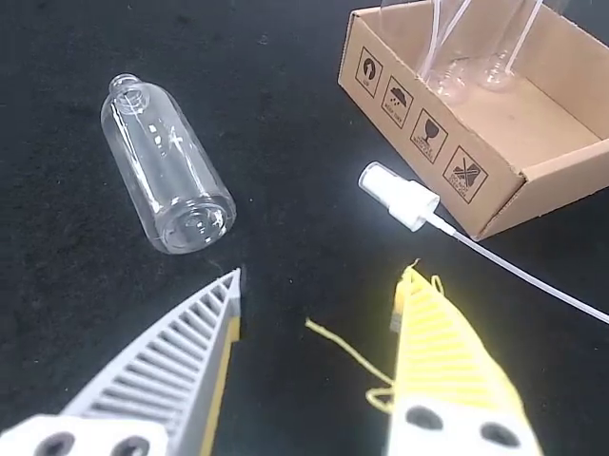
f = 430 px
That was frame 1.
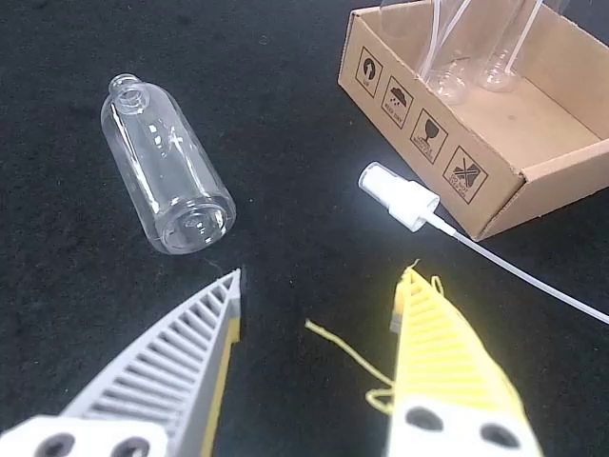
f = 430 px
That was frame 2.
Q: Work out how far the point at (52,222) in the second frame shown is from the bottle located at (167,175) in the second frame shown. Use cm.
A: approx. 6.9 centimetres
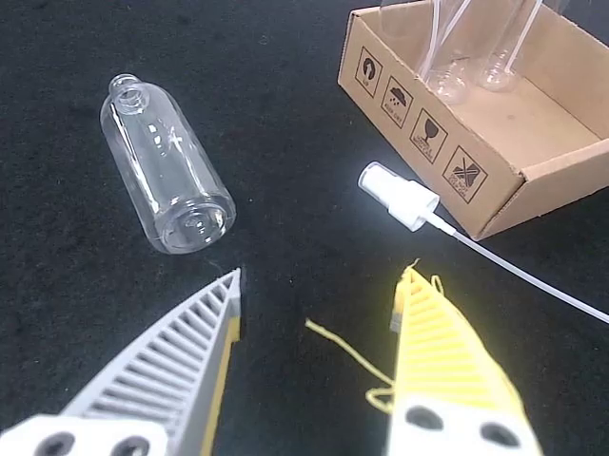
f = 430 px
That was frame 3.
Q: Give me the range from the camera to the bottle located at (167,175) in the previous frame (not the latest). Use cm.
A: approx. 20.1 centimetres
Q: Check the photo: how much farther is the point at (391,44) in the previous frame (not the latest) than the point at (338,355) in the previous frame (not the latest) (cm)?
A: approx. 8.6 centimetres
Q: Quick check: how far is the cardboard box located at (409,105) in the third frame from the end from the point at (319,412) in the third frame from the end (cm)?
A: approx. 17.4 centimetres
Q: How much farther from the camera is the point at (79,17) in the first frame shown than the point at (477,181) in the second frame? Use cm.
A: 11.6 centimetres
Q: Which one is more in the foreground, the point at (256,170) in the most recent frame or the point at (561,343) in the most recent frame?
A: the point at (561,343) in the most recent frame
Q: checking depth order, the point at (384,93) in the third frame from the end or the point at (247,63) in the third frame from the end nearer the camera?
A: the point at (384,93) in the third frame from the end
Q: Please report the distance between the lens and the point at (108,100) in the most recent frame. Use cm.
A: approx. 23.0 centimetres
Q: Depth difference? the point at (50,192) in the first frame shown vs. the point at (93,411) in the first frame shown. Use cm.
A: approx. 15.3 centimetres
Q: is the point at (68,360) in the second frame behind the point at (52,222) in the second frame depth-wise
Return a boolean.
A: false
